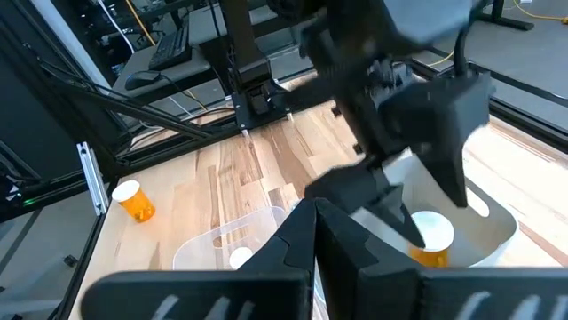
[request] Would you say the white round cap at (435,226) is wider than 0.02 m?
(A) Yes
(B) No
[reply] (A)
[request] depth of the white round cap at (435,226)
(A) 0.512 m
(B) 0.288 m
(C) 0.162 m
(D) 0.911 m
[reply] (B)
